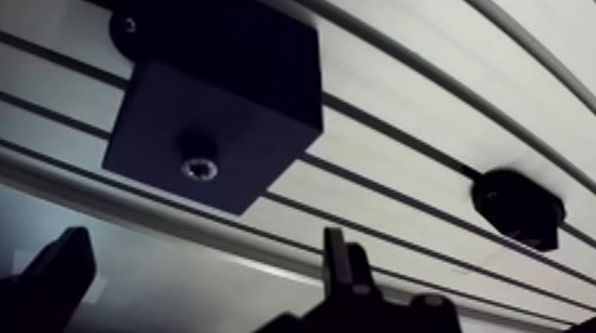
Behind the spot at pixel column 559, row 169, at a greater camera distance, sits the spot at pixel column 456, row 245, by 9 centimeters.
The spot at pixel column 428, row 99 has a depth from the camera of 27 centimeters.
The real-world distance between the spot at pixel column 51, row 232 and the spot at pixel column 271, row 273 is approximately 20 centimeters.
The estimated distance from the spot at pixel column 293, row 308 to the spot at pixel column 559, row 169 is 30 centimeters.
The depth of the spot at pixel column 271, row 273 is 42 centimeters.
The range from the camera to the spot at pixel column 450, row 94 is 27 centimeters.
